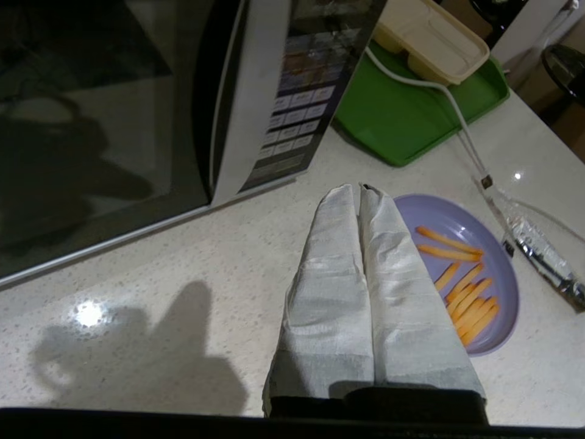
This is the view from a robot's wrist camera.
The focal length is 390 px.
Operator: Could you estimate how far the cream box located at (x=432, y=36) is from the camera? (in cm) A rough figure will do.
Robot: 65
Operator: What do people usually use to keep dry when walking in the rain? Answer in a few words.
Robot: An umbrella or raincoat
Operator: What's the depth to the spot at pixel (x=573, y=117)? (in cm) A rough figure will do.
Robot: 172
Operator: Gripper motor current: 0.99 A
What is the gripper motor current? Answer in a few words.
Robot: 0.99 A
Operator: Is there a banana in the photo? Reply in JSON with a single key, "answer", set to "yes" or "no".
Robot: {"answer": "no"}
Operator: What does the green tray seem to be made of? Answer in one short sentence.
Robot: It seems to be made of plastic.
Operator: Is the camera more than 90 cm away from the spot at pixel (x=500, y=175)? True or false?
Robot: false
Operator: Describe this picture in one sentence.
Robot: A gripper with two pale, wrapped fingers reaches over a speckled white counter that holds a microwave, a plate of fries and a green tray with a cream container on it.
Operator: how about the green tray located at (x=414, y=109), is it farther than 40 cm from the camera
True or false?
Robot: true
